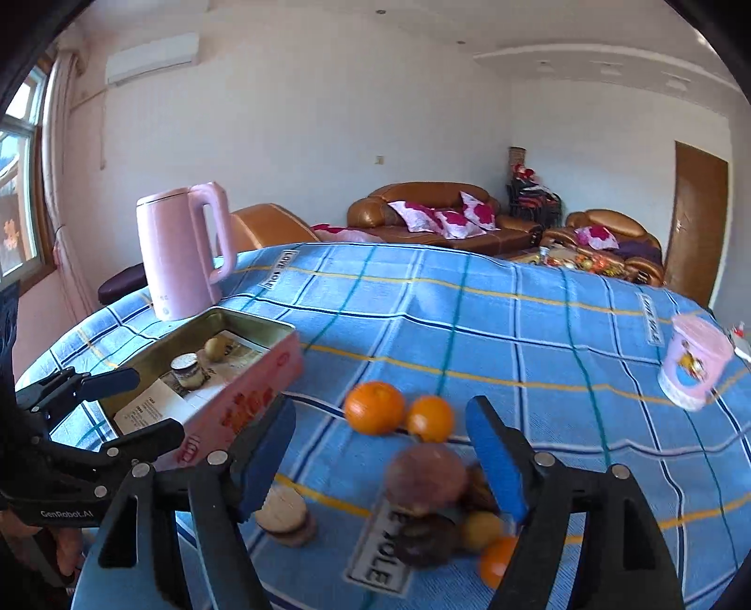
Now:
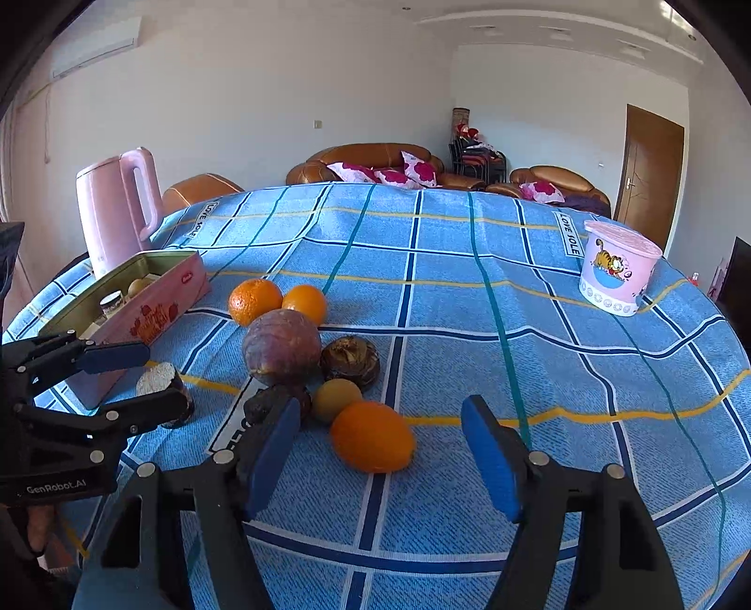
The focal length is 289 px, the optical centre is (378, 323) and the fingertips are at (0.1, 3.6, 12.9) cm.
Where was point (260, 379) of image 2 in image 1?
[405, 512]
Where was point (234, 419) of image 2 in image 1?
[370, 545]
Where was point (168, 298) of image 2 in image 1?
[263, 383]
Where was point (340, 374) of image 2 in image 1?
[482, 506]
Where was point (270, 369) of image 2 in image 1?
[424, 510]
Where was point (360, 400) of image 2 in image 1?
[503, 533]
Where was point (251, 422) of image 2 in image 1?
[403, 559]
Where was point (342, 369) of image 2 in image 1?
[484, 501]
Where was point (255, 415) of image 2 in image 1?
[410, 556]
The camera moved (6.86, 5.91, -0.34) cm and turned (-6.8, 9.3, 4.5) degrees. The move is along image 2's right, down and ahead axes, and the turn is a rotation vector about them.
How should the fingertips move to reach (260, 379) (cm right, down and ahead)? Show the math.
In image 1: (405, 512)
Lens distortion: too large to triangulate
Depth by eye ≈ 15.6 cm
Right of the camera ≈ -6.9 cm
Down from the camera ≈ 3.3 cm
Offset = (right, down, depth) - fingertips = (-6.9, 3.3, 15.6) - (0.1, 3.6, 12.9) = (-7.0, -0.3, 2.7) cm
Between the fingers? no
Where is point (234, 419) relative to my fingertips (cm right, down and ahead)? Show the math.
In image 1: (370, 545)
Lens distortion: too large to triangulate
Depth by eye ≈ 15.1 cm
Right of the camera ≈ -8.6 cm
Down from the camera ≈ 5.8 cm
Offset = (right, down, depth) - fingertips = (-8.6, 5.8, 15.1) - (0.1, 3.6, 12.9) = (-8.7, 2.2, 2.2) cm
Between the fingers? no
